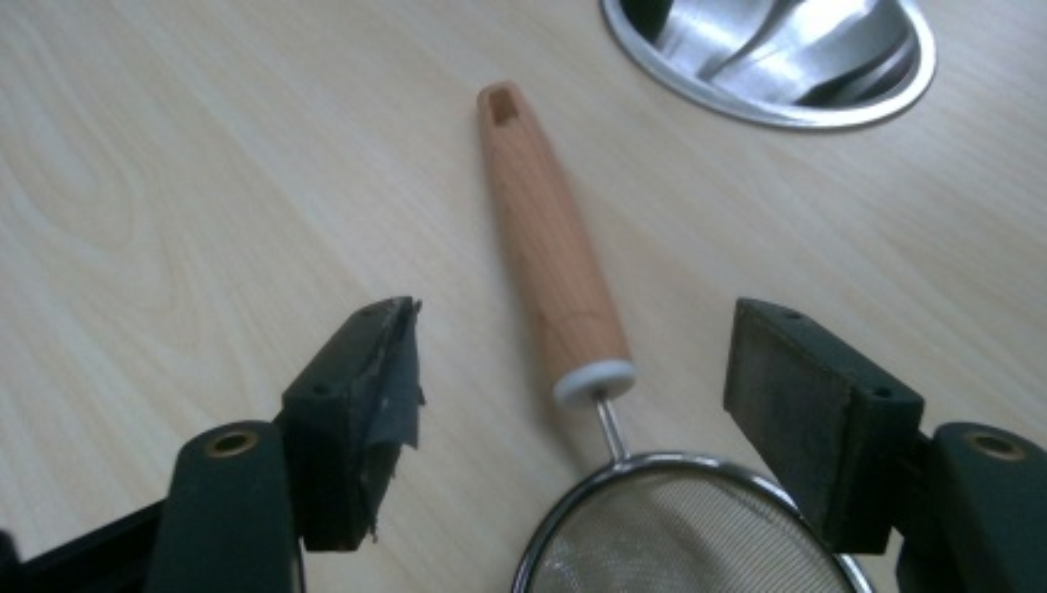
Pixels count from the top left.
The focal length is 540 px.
Input: I'd like to know the width of the tapered wooden handle. In inches, please.
Output: It's about 0.9in across.
Input: distance camera the tapered wooden handle
In inches, please.
Output: That's 5.5in.
